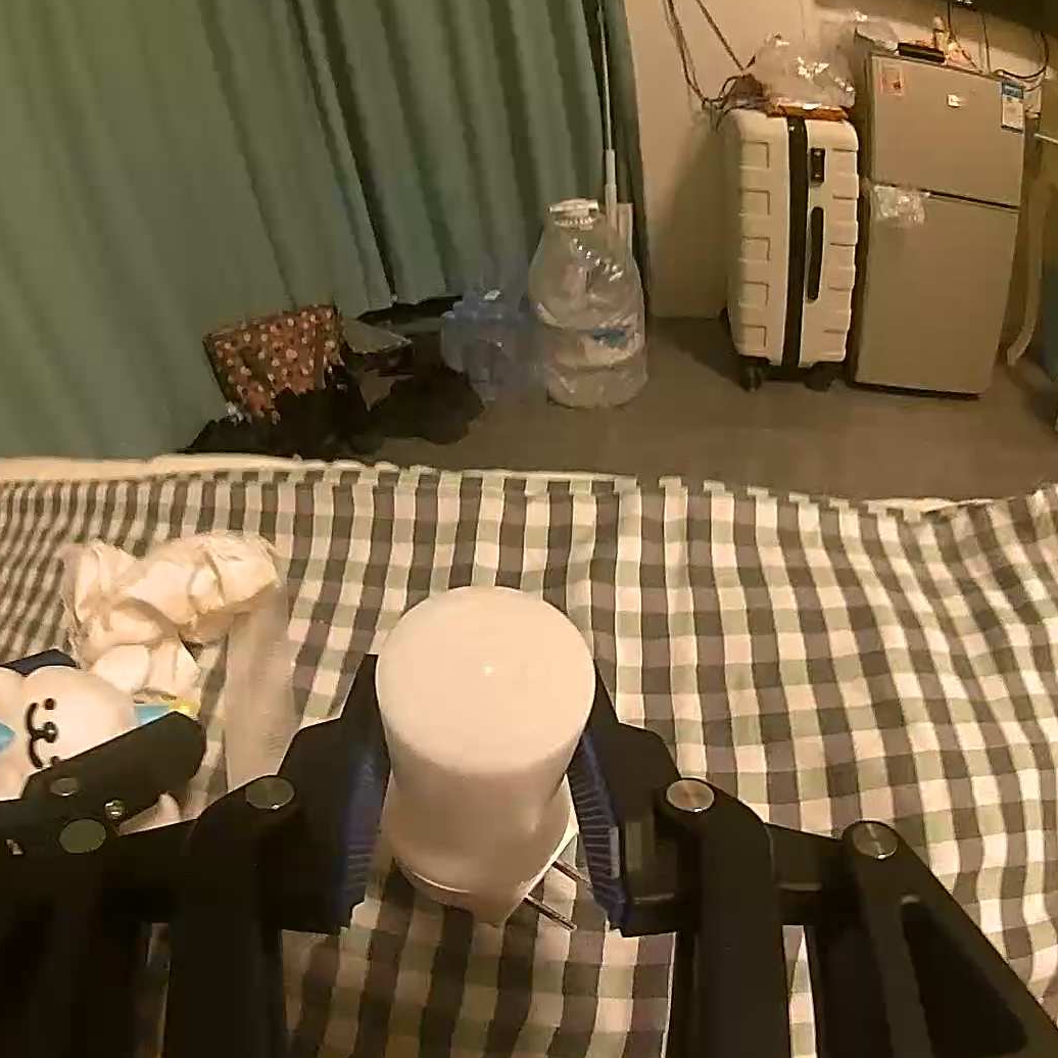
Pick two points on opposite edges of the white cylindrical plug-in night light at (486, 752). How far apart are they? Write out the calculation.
Real size ≈ 2.8 cm
Edge pixels: (385, 740), (569, 763)
Apparent size = √((569 - 385)² + (763 - 740)²) = 185 px
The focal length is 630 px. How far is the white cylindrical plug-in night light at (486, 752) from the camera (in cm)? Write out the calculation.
Distance = focal length · real size / apparent size = 630 · 2.8 / 185 = 9.5 cm
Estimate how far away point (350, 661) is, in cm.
22.5
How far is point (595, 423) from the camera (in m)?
1.354
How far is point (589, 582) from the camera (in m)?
0.222
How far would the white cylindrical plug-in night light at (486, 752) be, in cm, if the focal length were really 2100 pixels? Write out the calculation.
Distance = focal length · real size / apparent size = 2100 · 2.8 / 185 = 31.8 cm
